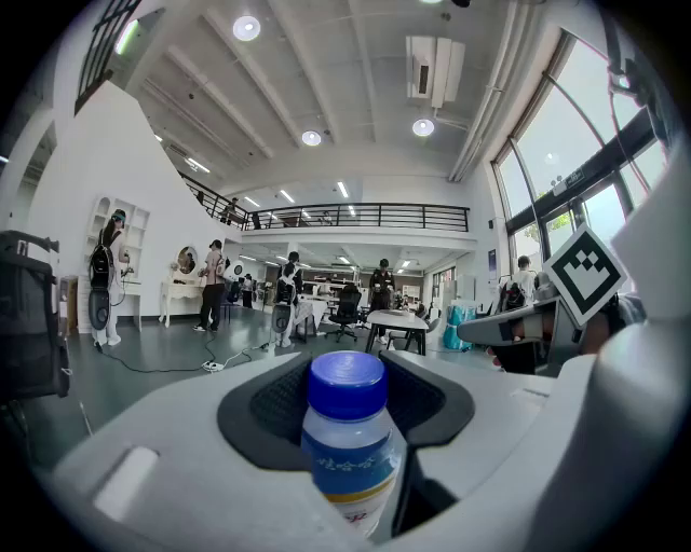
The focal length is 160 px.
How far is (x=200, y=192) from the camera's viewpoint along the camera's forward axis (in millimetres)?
4220

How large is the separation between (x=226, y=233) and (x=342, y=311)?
488.5 centimetres

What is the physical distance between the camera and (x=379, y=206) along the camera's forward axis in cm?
470.1

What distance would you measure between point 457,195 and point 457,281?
279.2cm

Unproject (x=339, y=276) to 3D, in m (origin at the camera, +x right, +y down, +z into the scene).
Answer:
(-0.167, 0.180, 6.935)

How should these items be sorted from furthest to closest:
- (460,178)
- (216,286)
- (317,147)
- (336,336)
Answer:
(317,147) > (460,178) > (336,336) > (216,286)

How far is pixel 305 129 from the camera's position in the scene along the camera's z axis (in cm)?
470.6

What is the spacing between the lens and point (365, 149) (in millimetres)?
5004

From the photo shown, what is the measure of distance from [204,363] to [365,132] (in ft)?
23.258

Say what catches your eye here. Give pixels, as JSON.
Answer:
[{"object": "bottle", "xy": [348, 442]}]

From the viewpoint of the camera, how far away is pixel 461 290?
12.879 ft

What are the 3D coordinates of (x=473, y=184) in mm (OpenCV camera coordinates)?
(3939, -2660, 3813)

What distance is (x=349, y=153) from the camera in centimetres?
514.9

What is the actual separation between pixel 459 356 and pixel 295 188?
860.2cm

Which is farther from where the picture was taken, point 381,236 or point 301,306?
point 381,236

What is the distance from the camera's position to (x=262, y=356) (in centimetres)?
196.0

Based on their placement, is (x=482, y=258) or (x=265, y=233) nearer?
(x=482, y=258)

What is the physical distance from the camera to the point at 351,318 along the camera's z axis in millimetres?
3407
